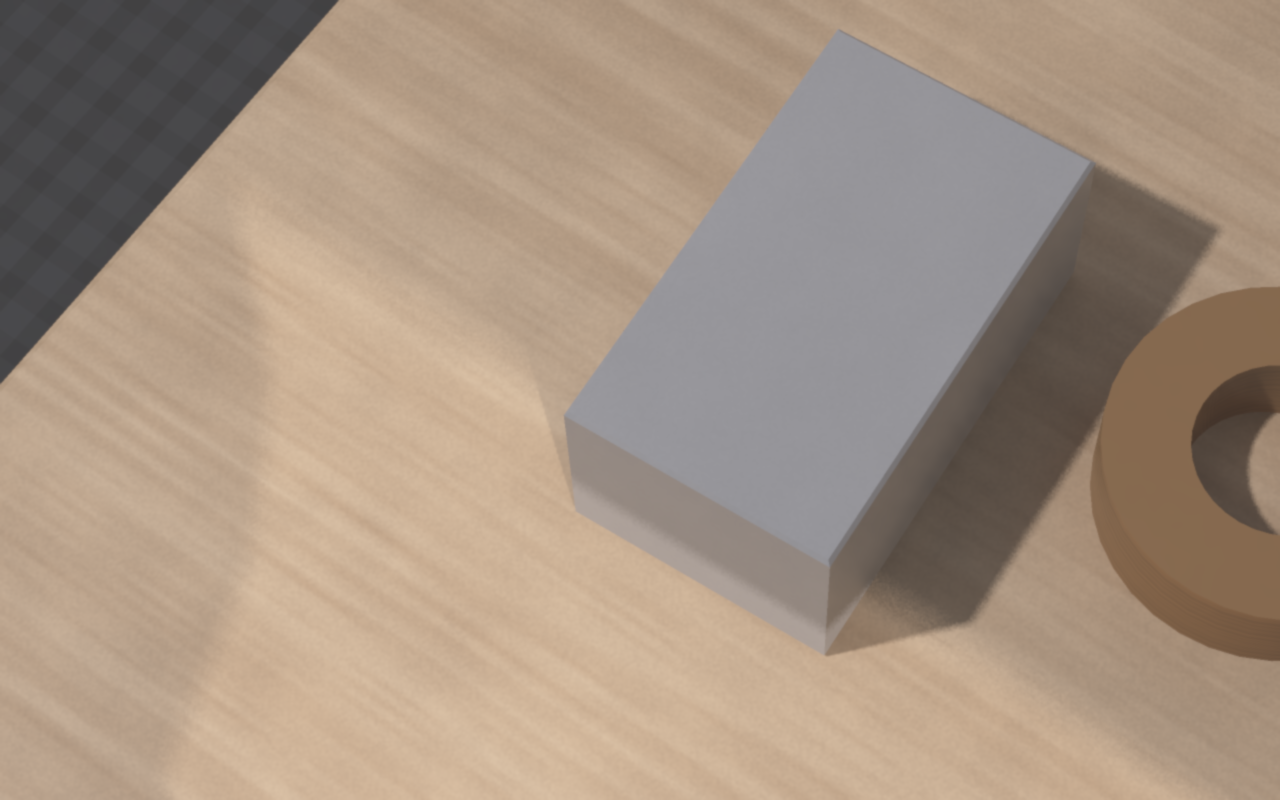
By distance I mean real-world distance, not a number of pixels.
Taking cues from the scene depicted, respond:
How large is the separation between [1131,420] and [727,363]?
7.3 cm

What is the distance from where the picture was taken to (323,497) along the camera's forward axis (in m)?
0.55

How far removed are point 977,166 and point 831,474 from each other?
6.3cm

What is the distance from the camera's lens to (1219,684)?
0.53 m

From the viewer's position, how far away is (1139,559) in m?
0.53

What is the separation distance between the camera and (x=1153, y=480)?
1.736 ft

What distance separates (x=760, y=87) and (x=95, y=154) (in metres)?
0.96

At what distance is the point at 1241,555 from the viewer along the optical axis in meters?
0.52

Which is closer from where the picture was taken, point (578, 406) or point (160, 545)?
point (578, 406)

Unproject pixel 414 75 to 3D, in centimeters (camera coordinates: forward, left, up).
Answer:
(59.0, 4.3, 6.1)

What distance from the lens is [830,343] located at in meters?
0.52

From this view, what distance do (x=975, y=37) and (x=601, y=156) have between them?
2.95 inches

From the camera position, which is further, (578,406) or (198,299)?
(198,299)

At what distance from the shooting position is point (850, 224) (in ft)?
1.73

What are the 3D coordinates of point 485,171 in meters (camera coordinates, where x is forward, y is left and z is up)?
(0.581, 0.029, 0.043)

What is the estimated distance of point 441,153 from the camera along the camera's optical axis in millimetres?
583
